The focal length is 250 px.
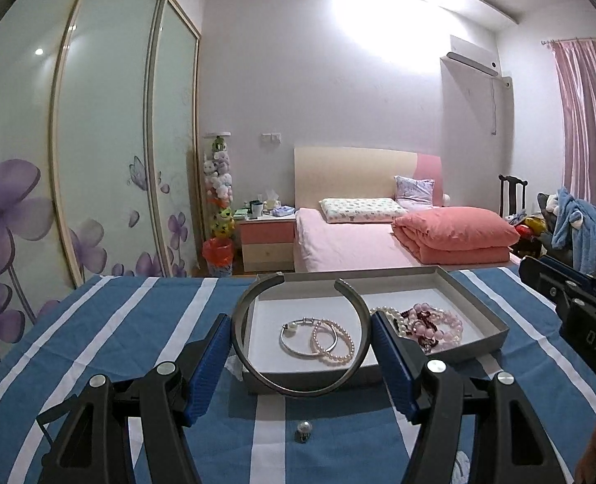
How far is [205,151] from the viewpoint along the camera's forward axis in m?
1.971

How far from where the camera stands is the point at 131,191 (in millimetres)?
1127

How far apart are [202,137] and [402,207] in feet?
5.968

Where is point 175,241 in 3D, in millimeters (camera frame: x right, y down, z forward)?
(-875, -10, 1680)

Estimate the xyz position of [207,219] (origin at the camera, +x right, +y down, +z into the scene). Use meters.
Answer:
(-0.814, -0.207, 2.194)

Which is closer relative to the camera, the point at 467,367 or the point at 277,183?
the point at 467,367

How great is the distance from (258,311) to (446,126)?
269.5 centimetres

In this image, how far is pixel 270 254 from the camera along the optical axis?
2.056m

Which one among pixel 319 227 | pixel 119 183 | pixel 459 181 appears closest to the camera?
pixel 119 183

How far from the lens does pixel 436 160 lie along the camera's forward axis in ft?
7.035

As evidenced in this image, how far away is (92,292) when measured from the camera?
0.380 meters

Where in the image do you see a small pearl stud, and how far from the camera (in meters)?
(303, 428), 0.172 meters

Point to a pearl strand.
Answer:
(393, 317)

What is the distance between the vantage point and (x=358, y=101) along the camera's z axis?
2.028 meters

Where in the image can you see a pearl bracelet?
(335, 349)

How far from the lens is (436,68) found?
190.6cm

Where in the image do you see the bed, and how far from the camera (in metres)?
(344, 248), 1.414 metres

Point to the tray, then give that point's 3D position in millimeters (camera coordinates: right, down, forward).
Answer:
[458,297], at (256, 87, 342)

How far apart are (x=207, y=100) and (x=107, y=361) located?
2.301 metres

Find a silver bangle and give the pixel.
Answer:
(290,344)

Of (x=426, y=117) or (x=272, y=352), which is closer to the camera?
(x=272, y=352)

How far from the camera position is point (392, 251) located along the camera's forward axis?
136.3cm

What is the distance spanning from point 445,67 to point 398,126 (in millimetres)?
1015
